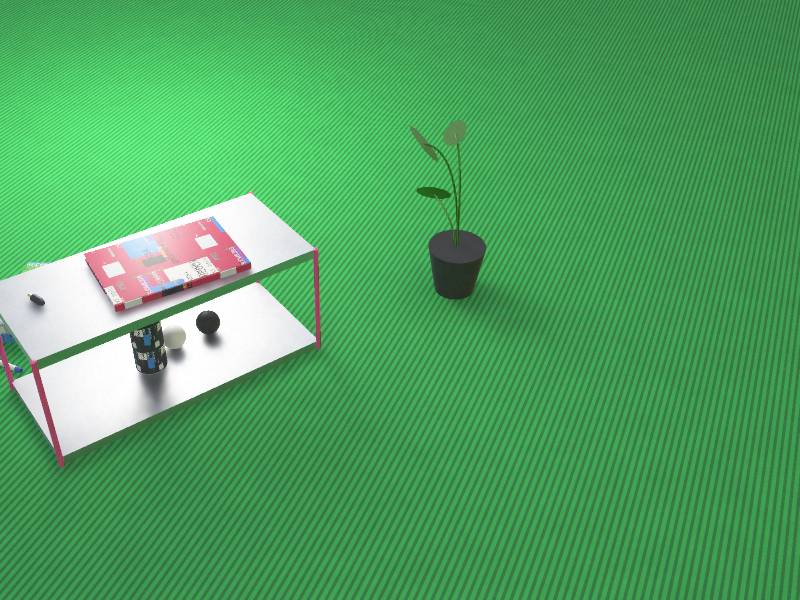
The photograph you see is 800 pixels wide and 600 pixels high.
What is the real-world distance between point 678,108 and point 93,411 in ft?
5.469

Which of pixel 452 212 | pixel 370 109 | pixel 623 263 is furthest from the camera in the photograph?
pixel 370 109

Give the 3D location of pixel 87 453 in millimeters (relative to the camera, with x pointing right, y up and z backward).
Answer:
(-490, -241, -1517)

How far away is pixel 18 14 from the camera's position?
2.842 metres

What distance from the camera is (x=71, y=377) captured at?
162.6 cm

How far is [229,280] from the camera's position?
1.522m

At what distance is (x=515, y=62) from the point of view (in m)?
2.680

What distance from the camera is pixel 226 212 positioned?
65.79 inches

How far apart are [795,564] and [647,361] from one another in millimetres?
448

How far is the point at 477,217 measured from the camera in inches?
81.49

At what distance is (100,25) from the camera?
279.7 cm

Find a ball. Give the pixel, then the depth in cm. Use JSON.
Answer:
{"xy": [174, 336], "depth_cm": 166.1}

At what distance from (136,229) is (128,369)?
449 mm

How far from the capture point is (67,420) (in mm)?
1549

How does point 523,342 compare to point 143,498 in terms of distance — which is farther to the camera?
point 523,342

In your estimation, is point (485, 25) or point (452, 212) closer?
point (452, 212)

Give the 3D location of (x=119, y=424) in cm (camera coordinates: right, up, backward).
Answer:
(-44.8, -19.9, -154.5)

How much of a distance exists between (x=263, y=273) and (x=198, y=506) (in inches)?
14.77
